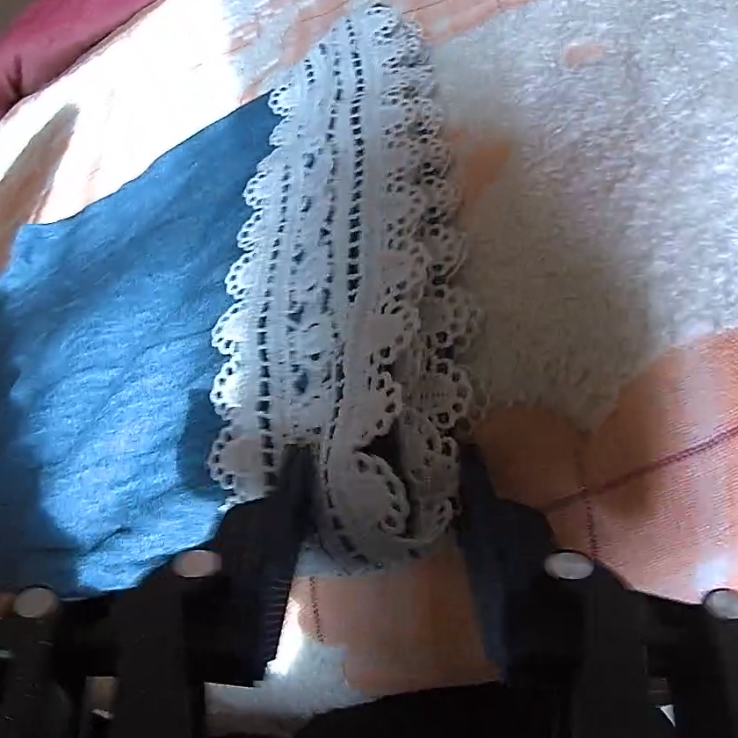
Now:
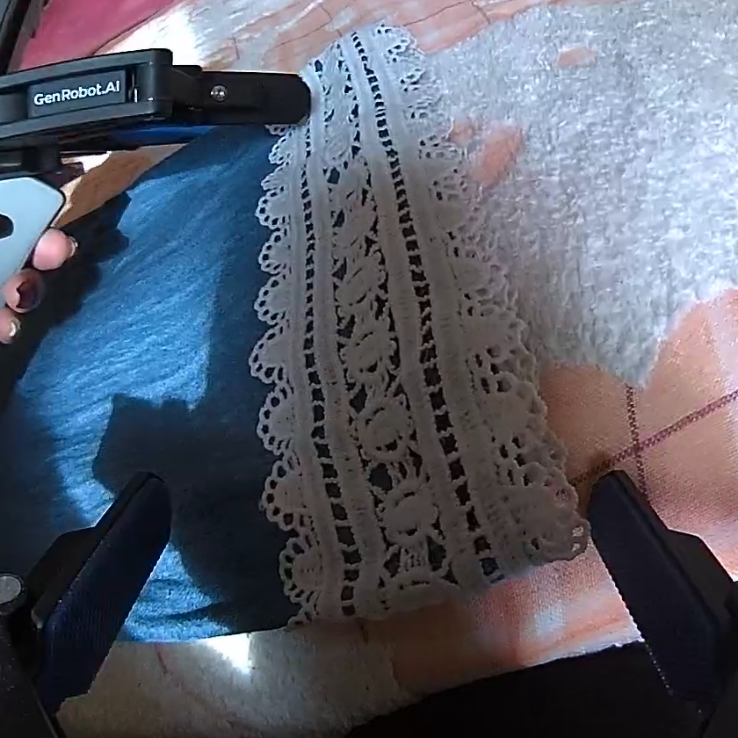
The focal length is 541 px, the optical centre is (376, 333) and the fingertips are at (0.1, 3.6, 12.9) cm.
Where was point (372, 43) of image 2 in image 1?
[361, 25]
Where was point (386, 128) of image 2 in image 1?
[358, 115]
